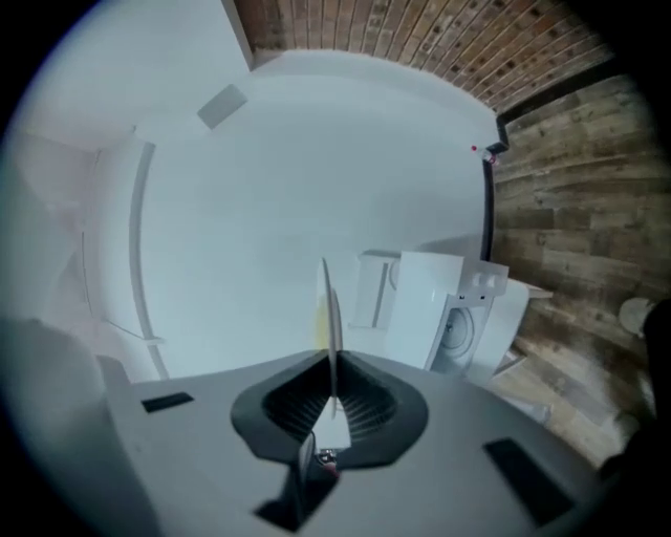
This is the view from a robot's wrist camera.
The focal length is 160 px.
Tell me the distance from the camera to the point located at (461, 314). (in cm) Answer in a sentence.
The estimated depth of the point located at (461, 314) from the camera is 49.0 centimetres.
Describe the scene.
A fisheye view from a gripper looks out over a large, plain white surface. A white, boxy appliance-like object with a round front stands on the right, near a wood-look floor. Brown brick-like material runs along the top of the view.
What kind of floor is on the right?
Brown wood-look planks.
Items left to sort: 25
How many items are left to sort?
25 items.
Work out how far the point at (289, 286) is from the camera's viewpoint. (in cm) Answer in a sentence.
The depth of the point at (289, 286) is 65.9 centimetres.
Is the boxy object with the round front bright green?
No, it's white.
